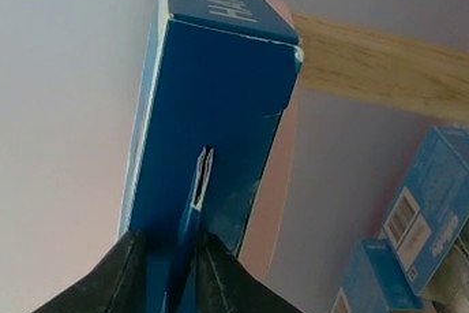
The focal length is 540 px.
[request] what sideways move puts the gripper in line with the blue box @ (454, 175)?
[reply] Right 159 mm
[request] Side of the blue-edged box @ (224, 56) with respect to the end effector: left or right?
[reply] Right
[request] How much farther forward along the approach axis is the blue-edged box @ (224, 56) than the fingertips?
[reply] Approximately 11 mm
